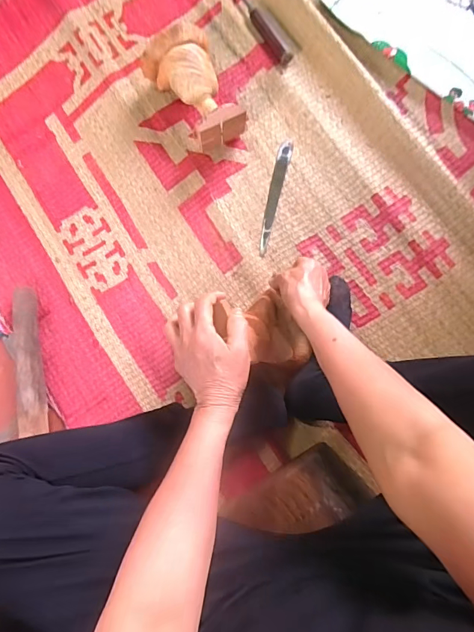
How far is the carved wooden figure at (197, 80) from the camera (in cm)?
63.8
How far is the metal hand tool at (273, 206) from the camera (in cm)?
65.6
